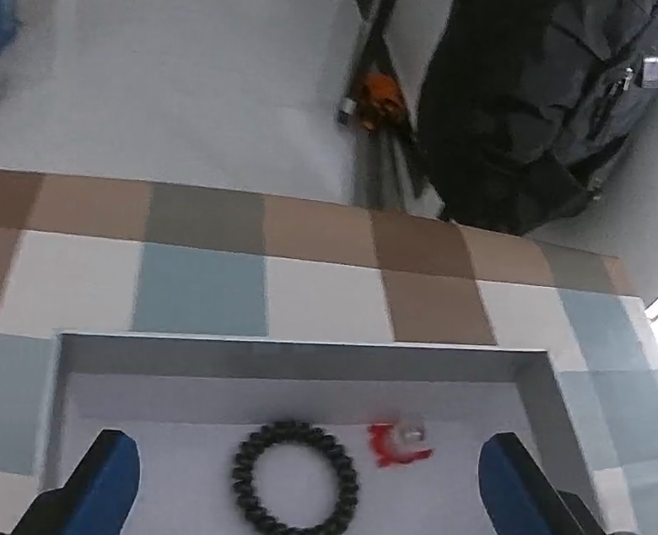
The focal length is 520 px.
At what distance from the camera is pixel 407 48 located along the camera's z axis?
116.1 centimetres

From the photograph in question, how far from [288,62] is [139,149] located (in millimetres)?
555

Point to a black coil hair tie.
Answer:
(242, 476)

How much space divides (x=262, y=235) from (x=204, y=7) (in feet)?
4.714

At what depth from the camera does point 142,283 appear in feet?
0.769

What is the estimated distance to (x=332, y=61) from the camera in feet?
4.520

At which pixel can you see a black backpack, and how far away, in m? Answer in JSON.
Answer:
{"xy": [561, 54], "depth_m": 0.405}

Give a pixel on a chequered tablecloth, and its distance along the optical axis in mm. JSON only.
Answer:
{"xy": [207, 273], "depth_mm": 250}

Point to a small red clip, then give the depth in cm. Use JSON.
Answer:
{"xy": [398, 444], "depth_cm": 20.4}

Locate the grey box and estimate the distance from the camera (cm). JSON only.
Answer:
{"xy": [299, 349], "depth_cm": 16.7}

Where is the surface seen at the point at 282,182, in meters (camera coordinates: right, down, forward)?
(-0.087, -0.160, 0.968)

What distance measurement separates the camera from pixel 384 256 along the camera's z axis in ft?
0.965

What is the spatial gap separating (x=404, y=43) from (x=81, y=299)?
1.161 meters

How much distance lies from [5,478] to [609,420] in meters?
0.304

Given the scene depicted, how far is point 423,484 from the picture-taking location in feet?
0.675

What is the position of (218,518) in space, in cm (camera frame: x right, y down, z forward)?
(-4.0, 9.2, 17.3)

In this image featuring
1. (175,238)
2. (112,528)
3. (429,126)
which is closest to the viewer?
(112,528)

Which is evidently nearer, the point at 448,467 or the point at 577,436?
the point at 577,436

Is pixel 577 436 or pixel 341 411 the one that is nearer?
pixel 577 436

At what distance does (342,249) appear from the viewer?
0.946 ft

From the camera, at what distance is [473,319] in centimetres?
28.2

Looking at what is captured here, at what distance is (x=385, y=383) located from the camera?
0.635ft
